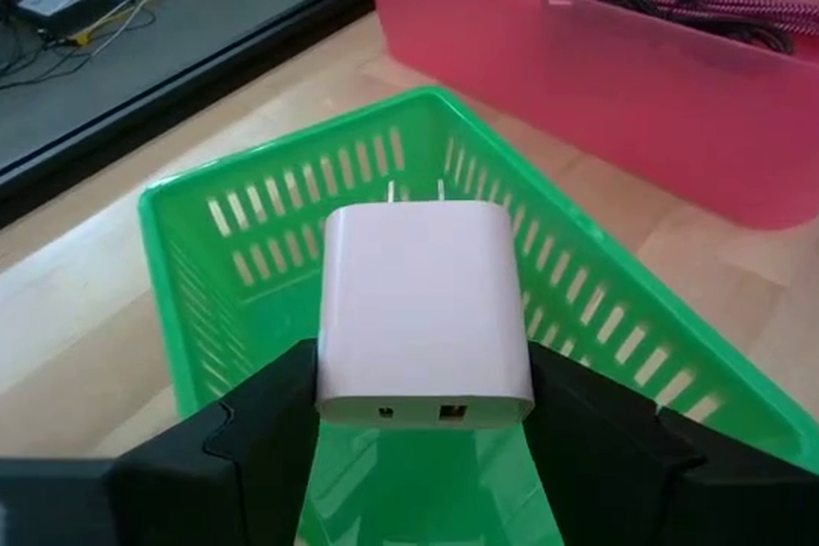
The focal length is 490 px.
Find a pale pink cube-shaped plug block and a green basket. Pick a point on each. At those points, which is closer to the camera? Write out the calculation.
Pale pink cube-shaped plug block: pixel (425, 310), depth ≈ 9.5 cm
Green basket: pixel (251, 228), depth ≈ 17.8 cm
Compare the depths: 9.5 < 17.8
Closer: pale pink cube-shaped plug block
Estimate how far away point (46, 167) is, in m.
0.245
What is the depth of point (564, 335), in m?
0.146
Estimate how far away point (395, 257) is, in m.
0.101
